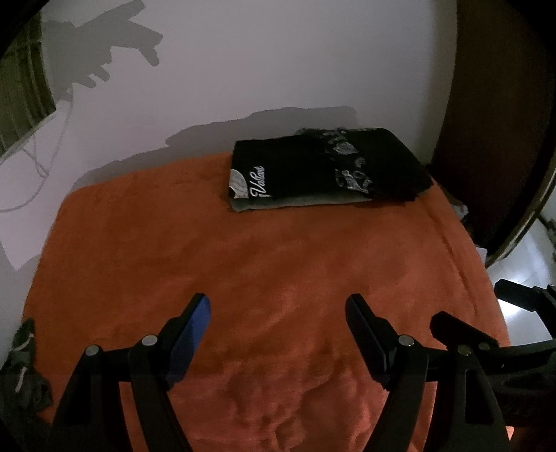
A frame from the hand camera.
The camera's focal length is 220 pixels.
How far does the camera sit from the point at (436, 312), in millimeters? 331
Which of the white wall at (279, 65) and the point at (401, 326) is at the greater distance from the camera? white wall at (279, 65)
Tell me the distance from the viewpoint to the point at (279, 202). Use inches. 20.6
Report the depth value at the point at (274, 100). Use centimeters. 77.0
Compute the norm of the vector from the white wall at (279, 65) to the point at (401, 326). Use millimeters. 880
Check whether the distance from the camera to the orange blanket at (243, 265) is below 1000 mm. Yes.
